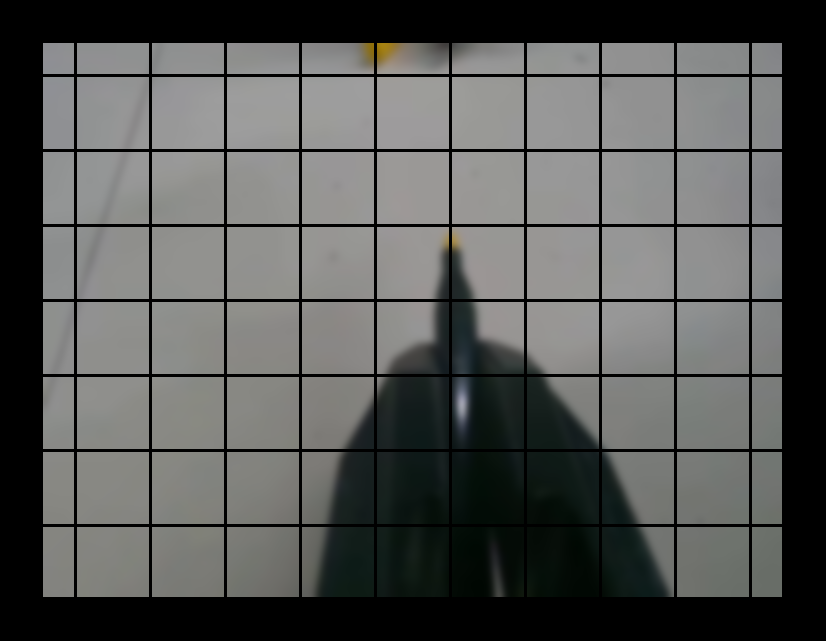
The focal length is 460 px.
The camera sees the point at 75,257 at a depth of 198 millimeters.
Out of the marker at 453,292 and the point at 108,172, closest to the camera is the marker at 453,292.
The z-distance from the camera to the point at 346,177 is 191 millimeters.
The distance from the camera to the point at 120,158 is 222 millimeters.
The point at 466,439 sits 77 millimeters from the camera.
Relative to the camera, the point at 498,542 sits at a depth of 67 millimeters.
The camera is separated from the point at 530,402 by 68 millimeters.
